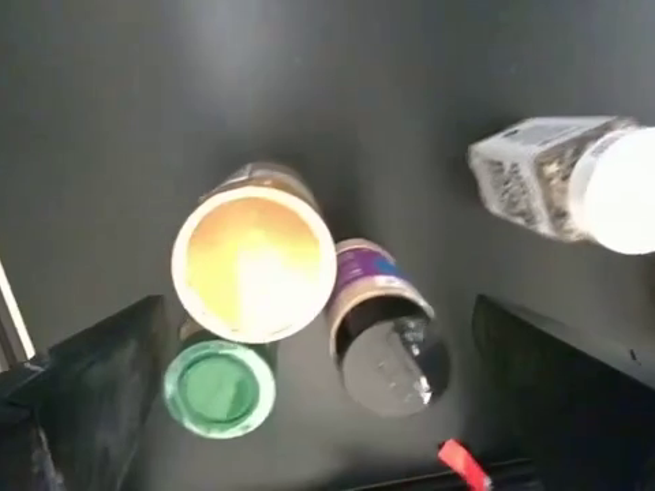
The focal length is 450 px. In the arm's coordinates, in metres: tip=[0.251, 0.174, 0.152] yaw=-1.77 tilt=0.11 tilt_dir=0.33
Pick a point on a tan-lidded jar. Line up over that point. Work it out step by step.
Tan-lidded jar: at (251, 266)
Going straight down, the gripper lands at: (327, 255)
Error right in the image ≈ -0.028 m
Error up in the image ≈ -0.005 m
Image right, in the arm's axes = (cos(yaw), sin(yaw)) = (cos(-1.77), sin(-1.77)) = (-0.198, -0.980)
Image up, in the arm's axes = (-sin(yaw), cos(yaw)) = (0.980, -0.198)
Move = error right × image right + error up × image up = -0.028 × (-0.198, -0.980) + (-0.005) × (0.980, -0.198) = (0.001, 0.028) m
New position = tip + move = (0.251, 0.174) + (0.001, 0.028) = (0.252, 0.202) m
Length of the move = √(0.001² + 0.028²) = 0.028 m
Already lined up (within 0.02 m)? 0.028 ≥ 0.02, so no
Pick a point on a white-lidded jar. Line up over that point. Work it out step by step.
White-lidded jar: at (599, 184)
Going straight down, the gripper lands at: (327, 255)
Error right in the image ≈ 0.097 m
Error up in the image ≈ 0.026 m
Image right, in the arm's axes = (cos(yaw), sin(yaw)) = (cos(-1.77), sin(-1.77)) = (-0.198, -0.980)
Image up, in the arm's axes = (-sin(yaw), cos(yaw)) = (0.980, -0.198)
Move = error right × image right + error up × image up = 0.097 × (-0.198, -0.980) + 0.026 × (0.980, -0.198) = (0.006, -0.100) m
New position = tip + move = (0.251, 0.174) + (0.006, -0.100) = (0.257, 0.074) m
Length of the move = √(0.006² + (-0.100)²) = 0.100 m
Already lined up (within 0.02 m)? 0.100 ≥ 0.02, so no
